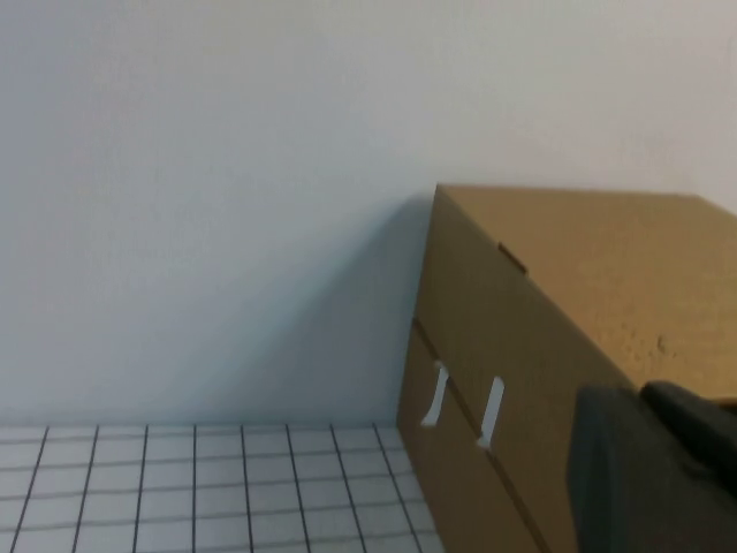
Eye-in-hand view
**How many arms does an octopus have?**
An octopus has eight arms.

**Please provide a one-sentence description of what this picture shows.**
The picture shows a brown, box-like piece with two pale handle-like strips on its side, standing beside a white tiled surface in front of a pale wall, with a dark, blurred object at the lower right.

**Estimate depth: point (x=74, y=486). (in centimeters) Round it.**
66 cm.

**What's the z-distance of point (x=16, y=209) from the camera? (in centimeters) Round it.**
63 cm.

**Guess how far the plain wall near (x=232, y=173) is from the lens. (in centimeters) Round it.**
64 cm.

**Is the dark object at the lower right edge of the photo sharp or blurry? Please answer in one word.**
Blurry

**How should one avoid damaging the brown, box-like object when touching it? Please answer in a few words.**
Touch it gently, without scraping it.

